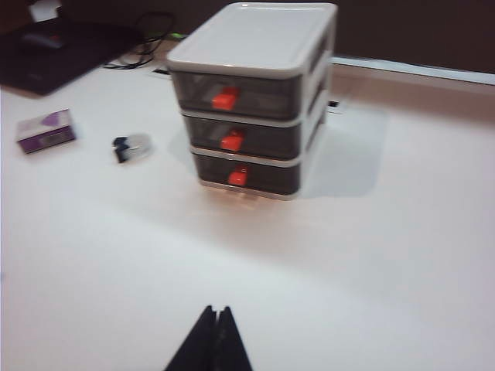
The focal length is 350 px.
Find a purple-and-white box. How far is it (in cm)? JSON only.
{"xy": [43, 131], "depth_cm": 50.6}
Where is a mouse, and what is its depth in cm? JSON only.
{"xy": [33, 42], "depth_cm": 75.3}
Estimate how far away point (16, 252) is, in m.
0.379
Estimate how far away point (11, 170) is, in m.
0.490
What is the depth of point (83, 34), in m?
0.818
